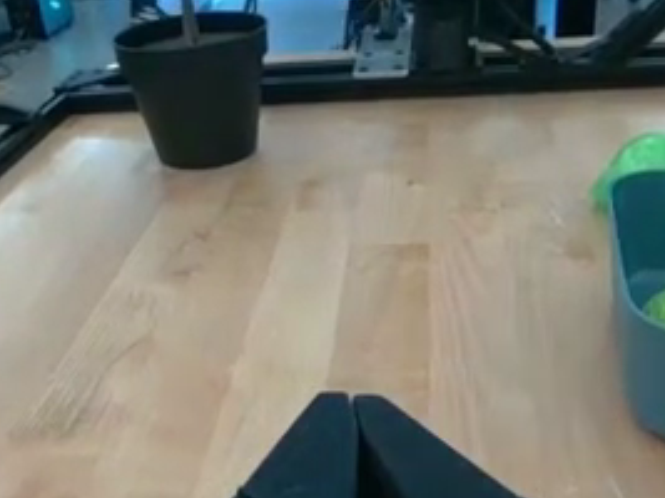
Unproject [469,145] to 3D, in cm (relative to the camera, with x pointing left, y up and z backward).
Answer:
(-10.6, 8.0, -64.3)

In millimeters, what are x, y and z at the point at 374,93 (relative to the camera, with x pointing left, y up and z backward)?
(-38, 143, -760)

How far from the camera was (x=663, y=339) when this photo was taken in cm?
30.8

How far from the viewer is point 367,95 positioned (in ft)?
2.50

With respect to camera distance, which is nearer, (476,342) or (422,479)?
(422,479)

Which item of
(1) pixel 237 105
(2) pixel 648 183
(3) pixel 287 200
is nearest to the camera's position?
(2) pixel 648 183

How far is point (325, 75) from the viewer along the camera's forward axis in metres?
0.78

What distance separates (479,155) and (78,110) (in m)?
0.41

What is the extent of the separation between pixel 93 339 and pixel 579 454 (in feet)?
0.83

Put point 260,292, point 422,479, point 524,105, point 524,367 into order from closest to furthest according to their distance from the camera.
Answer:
1. point 422,479
2. point 524,367
3. point 260,292
4. point 524,105

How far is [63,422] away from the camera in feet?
1.21

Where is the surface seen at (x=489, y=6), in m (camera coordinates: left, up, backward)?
(-0.148, 0.231, -0.795)

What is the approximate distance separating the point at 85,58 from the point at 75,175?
3.90m

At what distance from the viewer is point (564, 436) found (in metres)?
0.34

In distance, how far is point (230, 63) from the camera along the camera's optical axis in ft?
1.99

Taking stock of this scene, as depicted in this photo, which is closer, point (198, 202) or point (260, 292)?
point (260, 292)

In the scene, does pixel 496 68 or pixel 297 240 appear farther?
pixel 496 68

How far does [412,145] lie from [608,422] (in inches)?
13.71

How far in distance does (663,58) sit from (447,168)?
271mm

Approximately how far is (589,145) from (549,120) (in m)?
0.06

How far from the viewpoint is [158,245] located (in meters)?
0.52

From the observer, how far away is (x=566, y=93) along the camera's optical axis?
0.74 meters

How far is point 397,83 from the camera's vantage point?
0.76 metres
